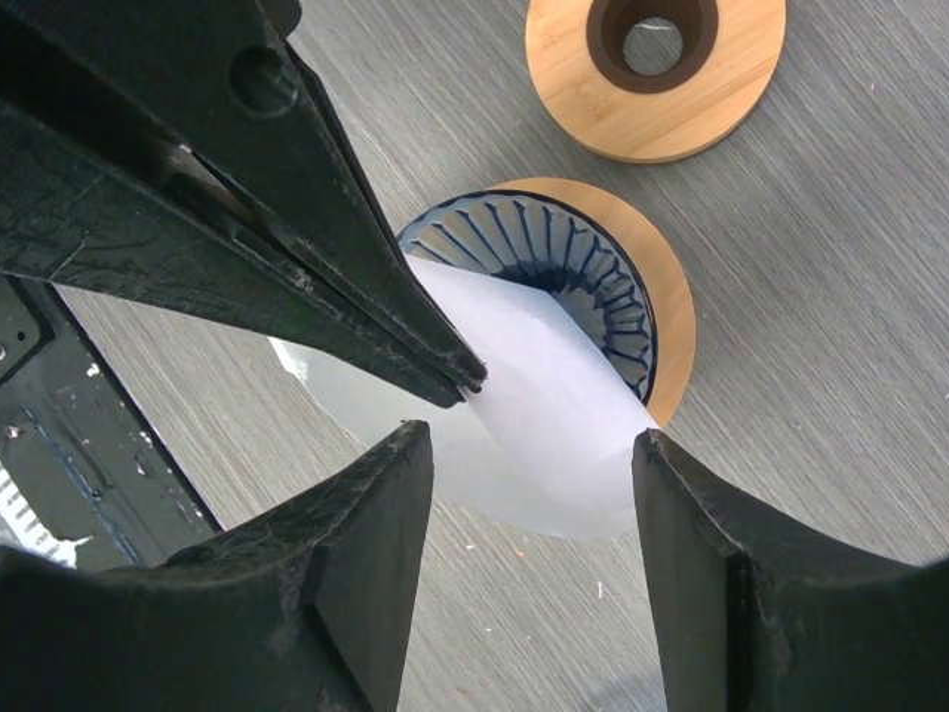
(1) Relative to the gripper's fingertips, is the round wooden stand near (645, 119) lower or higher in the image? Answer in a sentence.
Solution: The round wooden stand near (645, 119) is higher in the image.
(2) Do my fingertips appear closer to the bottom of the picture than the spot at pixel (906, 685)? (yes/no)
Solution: No.
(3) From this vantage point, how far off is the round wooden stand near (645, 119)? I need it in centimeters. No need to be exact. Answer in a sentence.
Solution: The round wooden stand near (645, 119) is at a depth of 30 centimeters.
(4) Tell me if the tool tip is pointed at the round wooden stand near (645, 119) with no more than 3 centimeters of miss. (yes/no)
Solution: No
